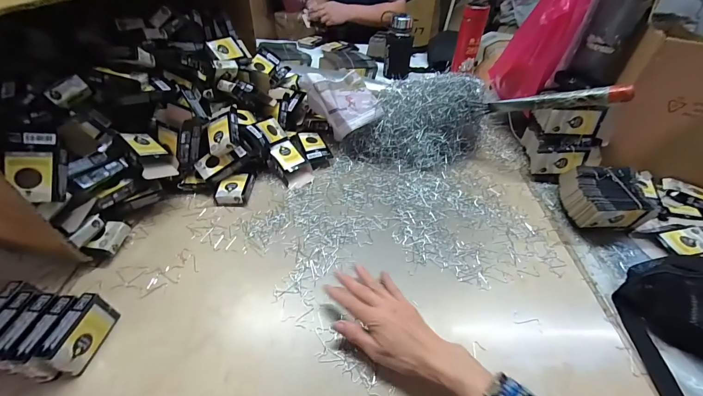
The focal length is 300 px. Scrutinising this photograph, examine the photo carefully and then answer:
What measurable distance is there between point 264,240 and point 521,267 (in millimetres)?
411

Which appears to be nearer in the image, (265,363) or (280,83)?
(265,363)

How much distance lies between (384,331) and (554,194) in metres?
0.458

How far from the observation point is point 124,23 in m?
0.535

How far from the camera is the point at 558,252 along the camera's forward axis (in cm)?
49.6

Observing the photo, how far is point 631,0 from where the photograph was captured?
21.14 inches

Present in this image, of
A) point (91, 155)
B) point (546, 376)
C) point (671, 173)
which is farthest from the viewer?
point (671, 173)

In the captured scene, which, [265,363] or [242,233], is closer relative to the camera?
[265,363]

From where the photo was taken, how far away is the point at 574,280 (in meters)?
0.460

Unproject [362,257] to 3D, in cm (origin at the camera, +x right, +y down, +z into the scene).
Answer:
(1.8, 9.4, 48.1)

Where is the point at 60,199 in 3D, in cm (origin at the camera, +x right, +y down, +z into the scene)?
(-37.5, 0.1, 39.2)

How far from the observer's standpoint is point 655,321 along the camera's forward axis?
1.345ft

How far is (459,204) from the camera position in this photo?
571 millimetres

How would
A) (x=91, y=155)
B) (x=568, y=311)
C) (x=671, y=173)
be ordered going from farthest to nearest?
(x=671, y=173)
(x=91, y=155)
(x=568, y=311)

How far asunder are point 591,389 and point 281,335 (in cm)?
37.4

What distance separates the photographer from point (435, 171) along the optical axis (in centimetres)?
63.4

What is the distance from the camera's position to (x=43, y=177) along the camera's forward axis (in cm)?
37.8

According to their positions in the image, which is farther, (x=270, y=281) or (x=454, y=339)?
(x=270, y=281)

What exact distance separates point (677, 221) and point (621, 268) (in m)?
0.197

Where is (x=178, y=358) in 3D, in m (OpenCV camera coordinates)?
(-0.209, 0.194, 0.367)

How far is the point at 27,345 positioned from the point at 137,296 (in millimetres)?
112

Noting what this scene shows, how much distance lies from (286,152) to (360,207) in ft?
0.609

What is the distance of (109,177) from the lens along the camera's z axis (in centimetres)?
46.4
